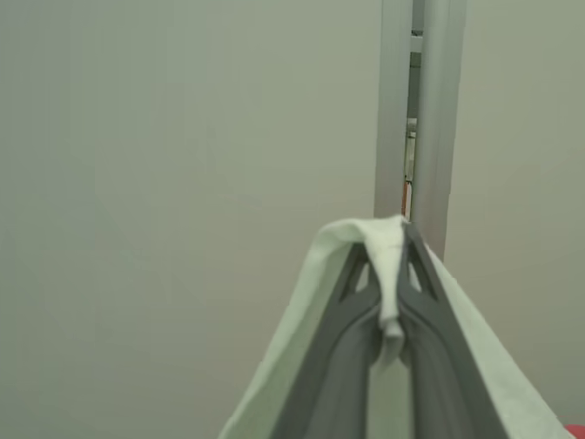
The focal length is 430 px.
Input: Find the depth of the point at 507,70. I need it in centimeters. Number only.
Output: 40.4
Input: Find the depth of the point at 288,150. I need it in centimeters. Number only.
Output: 38.8
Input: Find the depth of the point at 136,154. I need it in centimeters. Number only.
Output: 37.1
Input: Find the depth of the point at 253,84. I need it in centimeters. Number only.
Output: 37.4
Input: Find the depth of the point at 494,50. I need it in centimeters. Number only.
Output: 39.9
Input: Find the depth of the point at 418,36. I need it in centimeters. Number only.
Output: 39.0
